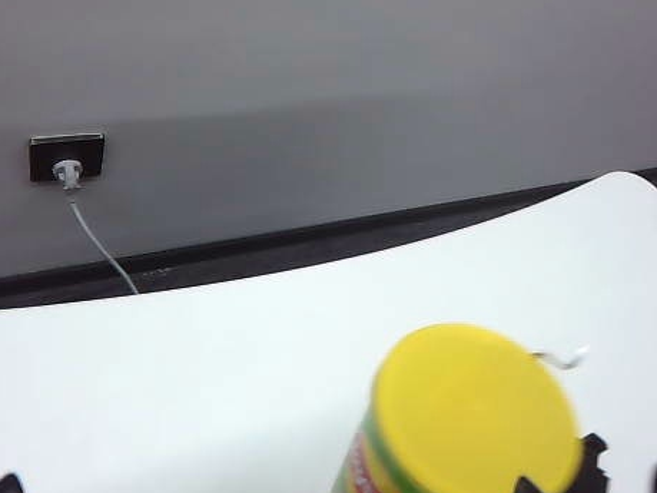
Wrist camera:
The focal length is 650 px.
What is the distance between the camera and the spot at (x=189, y=145)?

87.2 centimeters

Which is further into the scene, the spot at (x=418, y=230) or the spot at (x=172, y=175)?

the spot at (x=418, y=230)

What's the distance to the spot at (x=345, y=237) from the camera position?

131.2 centimeters

Please tell me the depth of the spot at (x=415, y=413) as seen from the camera.

21.3 centimeters

Tell me the distance from the viewpoint to the spot at (x=531, y=40).

96.3 centimeters

What is the true 3D distance from the spot at (x=531, y=40) to the spot at (x=510, y=80)?

9.0 centimeters

